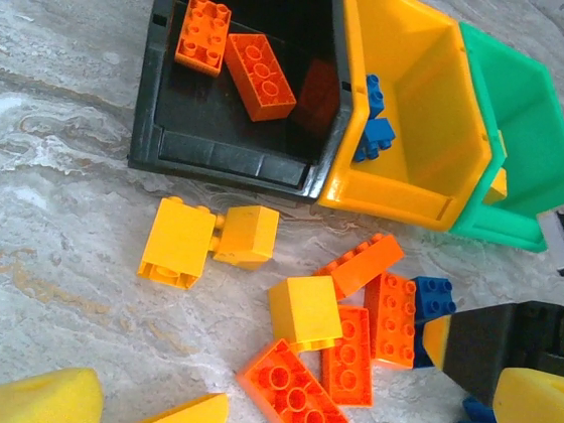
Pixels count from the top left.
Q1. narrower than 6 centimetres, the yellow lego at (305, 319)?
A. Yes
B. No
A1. A

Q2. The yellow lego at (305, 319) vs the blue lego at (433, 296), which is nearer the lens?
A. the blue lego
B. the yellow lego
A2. B

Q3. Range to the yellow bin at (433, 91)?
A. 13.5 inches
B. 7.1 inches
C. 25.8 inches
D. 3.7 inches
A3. A

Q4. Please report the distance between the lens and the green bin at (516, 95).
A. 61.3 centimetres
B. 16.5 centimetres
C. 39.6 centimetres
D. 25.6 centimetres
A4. C

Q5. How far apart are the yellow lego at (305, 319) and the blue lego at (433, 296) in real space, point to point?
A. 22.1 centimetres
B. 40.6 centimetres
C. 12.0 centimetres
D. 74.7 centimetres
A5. C

